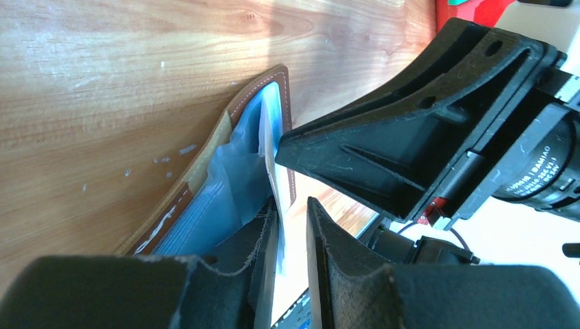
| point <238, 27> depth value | 128 mm |
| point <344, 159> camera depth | 156 mm |
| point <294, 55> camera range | 167 mm |
